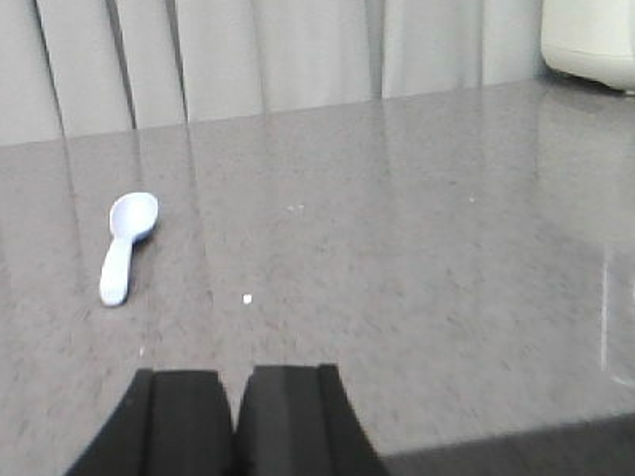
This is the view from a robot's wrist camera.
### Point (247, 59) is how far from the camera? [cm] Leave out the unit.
90.6

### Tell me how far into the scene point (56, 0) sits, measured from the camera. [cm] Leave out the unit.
82.8

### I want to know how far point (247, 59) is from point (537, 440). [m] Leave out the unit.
0.657

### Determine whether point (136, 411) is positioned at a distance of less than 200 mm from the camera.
Yes

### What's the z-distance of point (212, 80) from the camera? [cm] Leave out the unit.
90.2

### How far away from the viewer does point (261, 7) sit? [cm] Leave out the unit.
90.9

